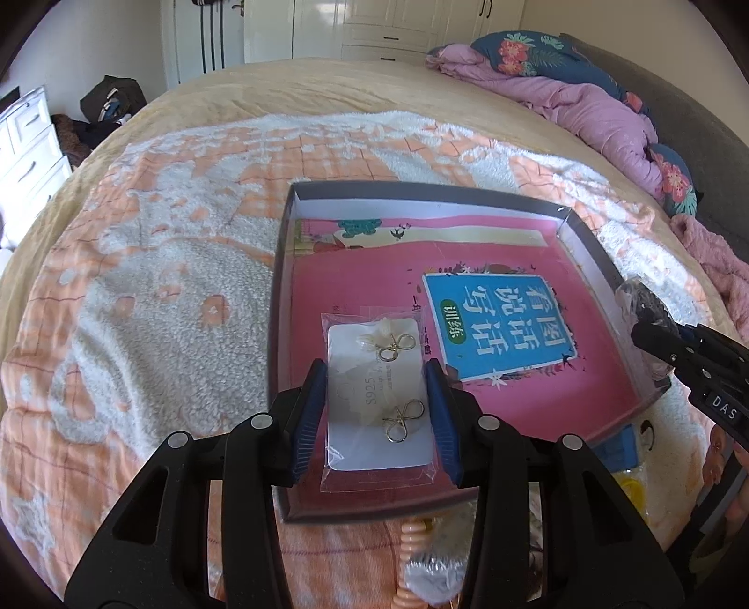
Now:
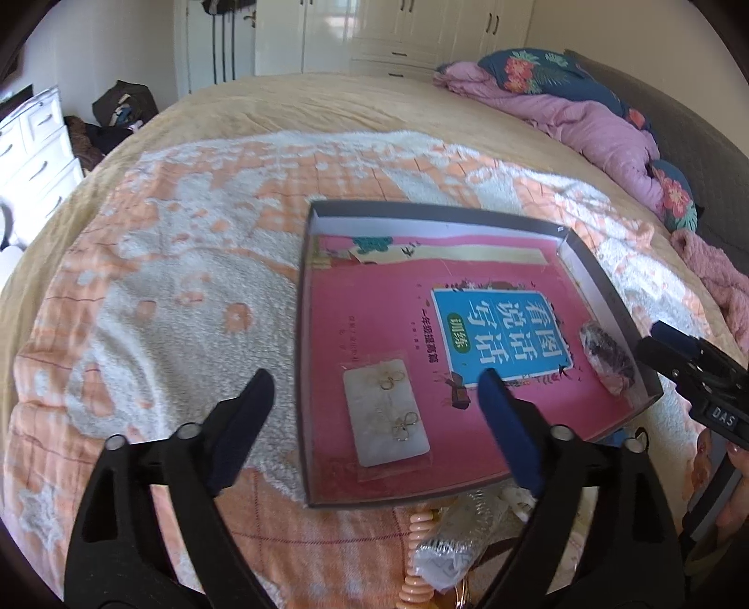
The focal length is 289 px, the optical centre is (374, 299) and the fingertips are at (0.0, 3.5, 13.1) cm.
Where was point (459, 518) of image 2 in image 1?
[454, 528]
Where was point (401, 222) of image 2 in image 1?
[390, 203]
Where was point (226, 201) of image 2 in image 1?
[207, 189]
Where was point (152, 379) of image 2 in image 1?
[129, 379]
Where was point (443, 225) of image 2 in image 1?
[435, 205]
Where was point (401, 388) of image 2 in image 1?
[390, 384]
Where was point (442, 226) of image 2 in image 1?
[433, 206]
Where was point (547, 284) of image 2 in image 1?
[547, 267]
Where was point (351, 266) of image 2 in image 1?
[336, 251]
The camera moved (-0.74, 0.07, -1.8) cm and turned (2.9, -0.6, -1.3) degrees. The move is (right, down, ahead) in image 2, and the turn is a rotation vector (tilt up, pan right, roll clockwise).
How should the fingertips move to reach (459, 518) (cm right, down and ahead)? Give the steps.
In image 1: (454, 528)
Lens distortion: too large to triangulate
Depth by eye: about 11.8 cm
Right of the camera: about 4.6 cm
Down from the camera: about 11.9 cm
Offset = (right, down, depth) - fingertips = (4.6, 11.9, 11.8) - (0.0, 3.5, 13.1) = (4.6, 8.4, -1.3) cm
Between the fingers? no
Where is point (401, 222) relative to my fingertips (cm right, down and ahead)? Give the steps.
In image 1: (390, 203)
Lens distortion: small
Corrected for the turn = (390, 203) rotated by (-2.9, 0.6, 1.3) degrees = (395, 219)
Shift in x = 395 - 401 = -6 px, too small to triangulate
Depth by eye: about 26.4 cm
Right of the camera: about 2.6 cm
Down from the camera: about -7.2 cm
Offset = (right, down, depth) - fingertips = (2.6, -7.2, 26.4) - (0.0, 3.5, 13.1) = (2.6, -10.7, 13.3) cm
Between the fingers? no
